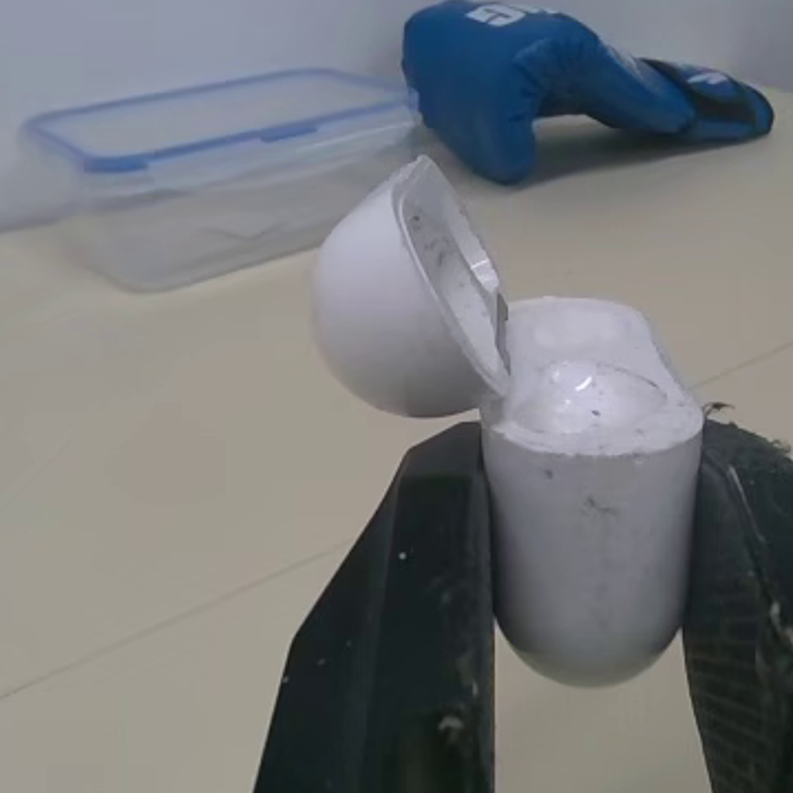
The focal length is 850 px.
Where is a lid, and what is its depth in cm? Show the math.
Location: (411, 310)
Opposite edges: (358, 208), (460, 412)
Span in pixels = sqrt((460 - 358)**2 + (412 - 208)**2) = 228 px
Physical span ~ 2.1 cm
Depth = focal length * physical span / span in pixels = 850 * 2.1 / 228 = 7.8 cm
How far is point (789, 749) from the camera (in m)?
0.061
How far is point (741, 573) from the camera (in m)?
0.067
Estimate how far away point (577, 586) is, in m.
0.076
